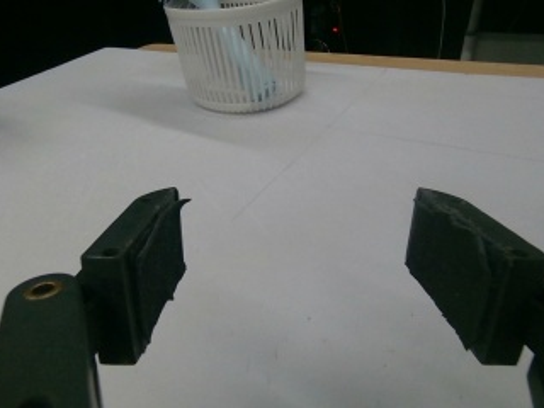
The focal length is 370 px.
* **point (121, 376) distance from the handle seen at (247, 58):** 25.4 centimetres
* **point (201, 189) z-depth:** 25.8 centimetres
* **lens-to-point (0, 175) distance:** 31.0 centimetres
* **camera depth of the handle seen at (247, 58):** 31.1 centimetres
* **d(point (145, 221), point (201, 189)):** 18.0 centimetres
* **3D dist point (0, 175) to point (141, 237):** 31.3 centimetres
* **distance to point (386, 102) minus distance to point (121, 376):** 17.9 centimetres
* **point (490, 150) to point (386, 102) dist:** 10.8 centimetres
